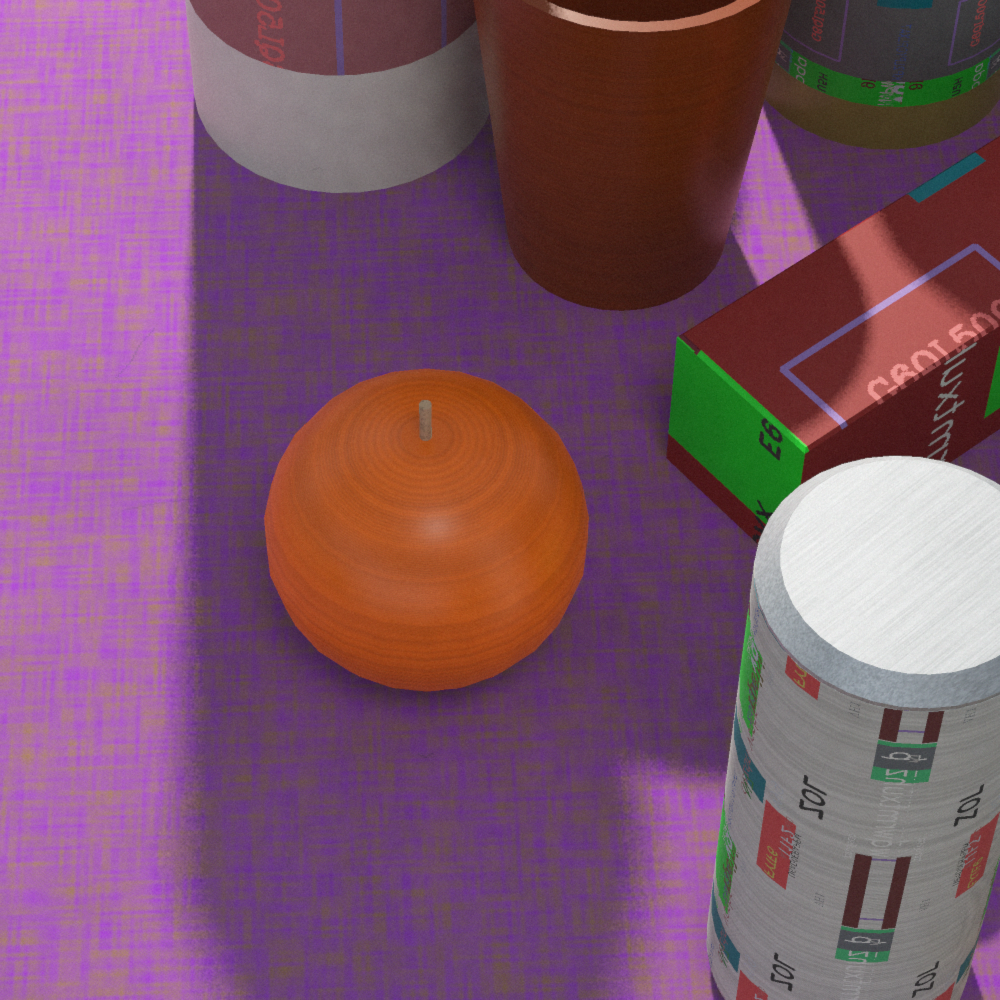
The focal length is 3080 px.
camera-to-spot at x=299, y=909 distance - 0.630 meters
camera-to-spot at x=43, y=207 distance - 0.749 meters
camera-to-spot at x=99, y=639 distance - 0.671 meters
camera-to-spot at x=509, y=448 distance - 0.628 meters
